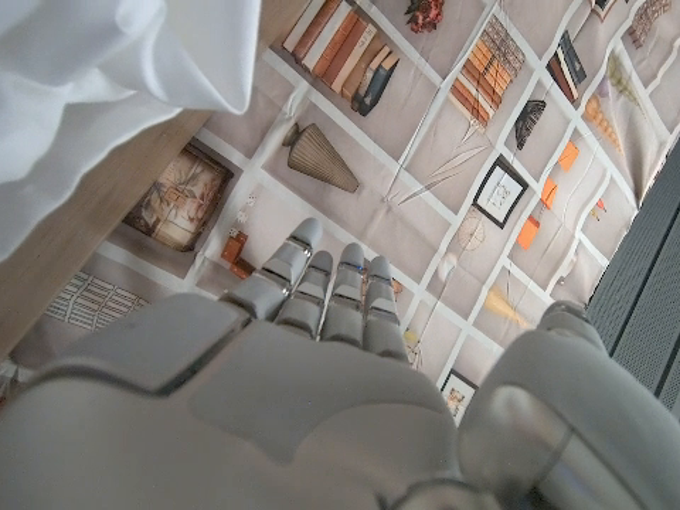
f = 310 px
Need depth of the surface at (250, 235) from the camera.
The z-distance from the camera to the surface at (250, 235) is 513 millimetres.
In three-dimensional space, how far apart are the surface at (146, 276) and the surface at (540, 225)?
The 3D distance between the surface at (146, 276) and the surface at (540, 225) comes to 737 millimetres.
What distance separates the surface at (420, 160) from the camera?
Looking through the camera, the surface at (420, 160) is about 574 millimetres away.
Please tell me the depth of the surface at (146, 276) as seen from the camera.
From where the picture was taken, the surface at (146, 276) is about 488 millimetres away.
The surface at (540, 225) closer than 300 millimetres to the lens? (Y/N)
N
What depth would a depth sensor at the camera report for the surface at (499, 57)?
Measured from the camera, the surface at (499, 57) is 590 millimetres away.
